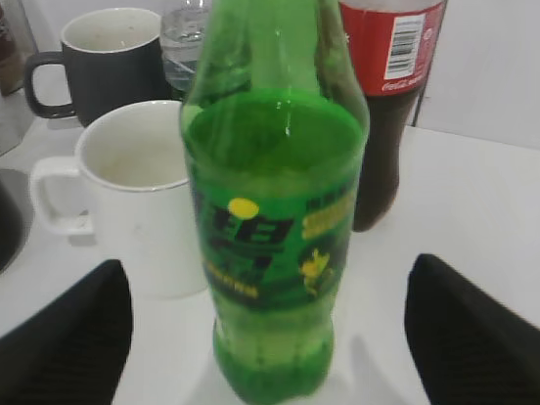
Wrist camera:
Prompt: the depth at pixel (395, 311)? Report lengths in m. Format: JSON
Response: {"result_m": 0.267}

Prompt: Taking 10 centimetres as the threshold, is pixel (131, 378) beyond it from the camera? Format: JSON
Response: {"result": true}

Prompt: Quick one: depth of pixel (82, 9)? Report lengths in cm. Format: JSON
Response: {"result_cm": 48.2}

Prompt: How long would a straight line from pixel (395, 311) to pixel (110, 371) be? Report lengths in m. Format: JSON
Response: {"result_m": 0.193}

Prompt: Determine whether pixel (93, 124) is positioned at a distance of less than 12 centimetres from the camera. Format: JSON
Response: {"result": false}

